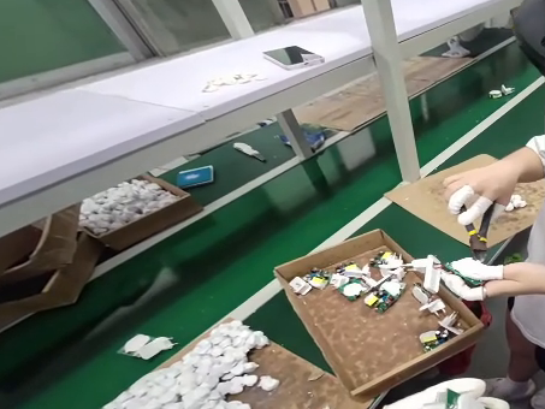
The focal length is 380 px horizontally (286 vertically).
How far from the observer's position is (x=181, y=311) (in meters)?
0.95

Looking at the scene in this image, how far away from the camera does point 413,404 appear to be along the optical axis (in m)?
0.18

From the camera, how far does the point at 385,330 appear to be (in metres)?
0.66

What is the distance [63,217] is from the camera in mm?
1133

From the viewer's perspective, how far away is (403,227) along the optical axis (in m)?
0.99

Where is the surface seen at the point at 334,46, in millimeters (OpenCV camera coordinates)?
(130, -419, 837)

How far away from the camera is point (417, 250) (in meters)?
0.95

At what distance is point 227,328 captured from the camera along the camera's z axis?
0.77 metres

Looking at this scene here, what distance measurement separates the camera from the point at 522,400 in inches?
38.27

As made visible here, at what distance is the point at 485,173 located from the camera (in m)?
0.43
